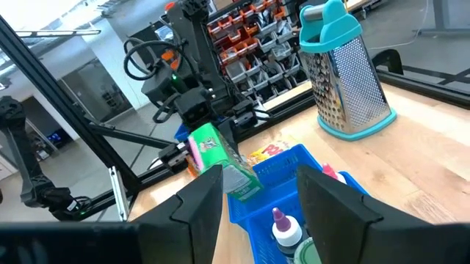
(1) Which side of the teal handle do I put my fingers on to slide it farther from the gripper, left or right, in the camera view?
Options: left | right
Solution: left
(2) To set a sponge in the same half of the image as the teal handle, should the robot put it in the right or left half?
Options: left | right
Solution: right
